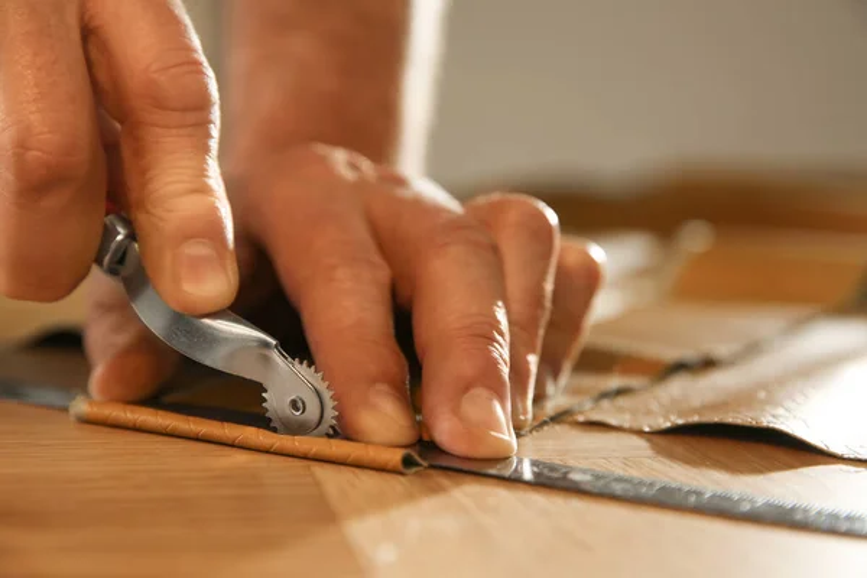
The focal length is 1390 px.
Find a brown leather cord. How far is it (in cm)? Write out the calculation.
Position in the image: (246, 435)
Endpoints: (70, 406), (422, 464)
Apparent size = sqrt((422 - 70)**2 + (464 - 406)**2) = 357 px
Real size ~ 10.0 cm
Distance = focal length * real size / apparent size = 1390 * 10.0 / 357 = 38.9 cm
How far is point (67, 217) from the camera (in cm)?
39.1
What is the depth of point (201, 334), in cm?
39.4
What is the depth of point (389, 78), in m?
0.57
